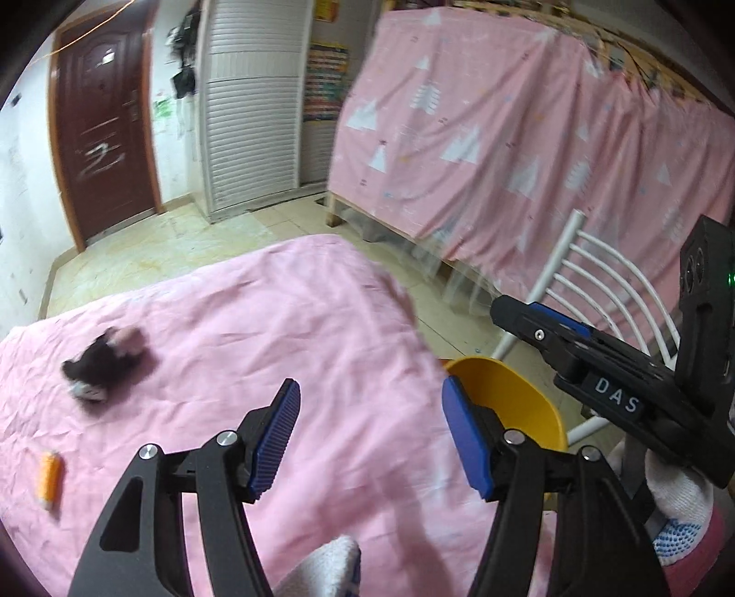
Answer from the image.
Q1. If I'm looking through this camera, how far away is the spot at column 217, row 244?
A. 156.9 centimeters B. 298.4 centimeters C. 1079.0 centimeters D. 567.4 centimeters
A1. A

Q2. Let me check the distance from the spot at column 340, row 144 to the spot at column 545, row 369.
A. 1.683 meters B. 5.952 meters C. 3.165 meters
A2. A

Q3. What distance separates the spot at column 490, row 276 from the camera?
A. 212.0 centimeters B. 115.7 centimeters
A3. B

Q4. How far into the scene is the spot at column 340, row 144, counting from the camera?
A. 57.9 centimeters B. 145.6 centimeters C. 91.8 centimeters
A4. B

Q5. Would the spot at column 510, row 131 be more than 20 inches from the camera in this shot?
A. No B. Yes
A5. B

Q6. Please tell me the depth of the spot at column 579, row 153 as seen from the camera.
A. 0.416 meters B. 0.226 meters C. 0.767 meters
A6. C

